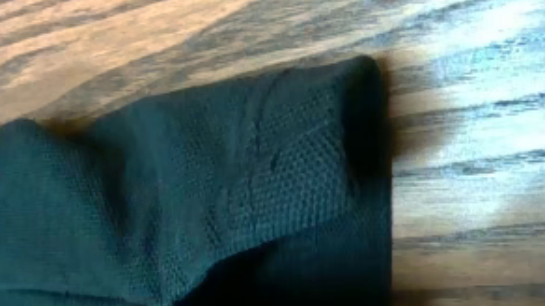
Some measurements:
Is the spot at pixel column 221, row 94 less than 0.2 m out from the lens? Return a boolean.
True

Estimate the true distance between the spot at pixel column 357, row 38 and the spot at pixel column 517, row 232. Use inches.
Approximately 1.6 in.

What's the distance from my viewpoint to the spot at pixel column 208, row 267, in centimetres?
Approximately 11.9 cm.

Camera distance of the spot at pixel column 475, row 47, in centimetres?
Approximately 9.4 cm.

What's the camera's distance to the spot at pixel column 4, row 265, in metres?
Approximately 0.162 m.

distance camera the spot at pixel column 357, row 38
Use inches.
Approximately 4.1 in.

